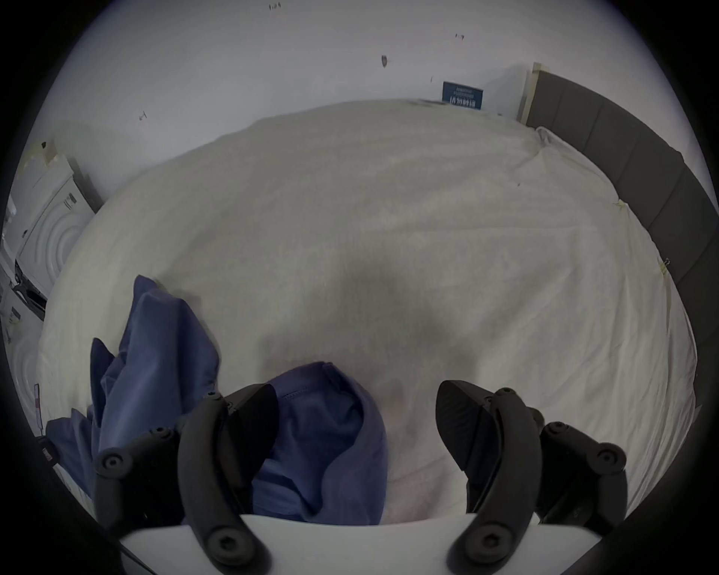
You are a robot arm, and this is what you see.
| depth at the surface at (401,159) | 25.4 cm |
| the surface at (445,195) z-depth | 20.8 cm |
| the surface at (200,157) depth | 40.2 cm |
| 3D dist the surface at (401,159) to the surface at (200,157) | 54.6 cm |
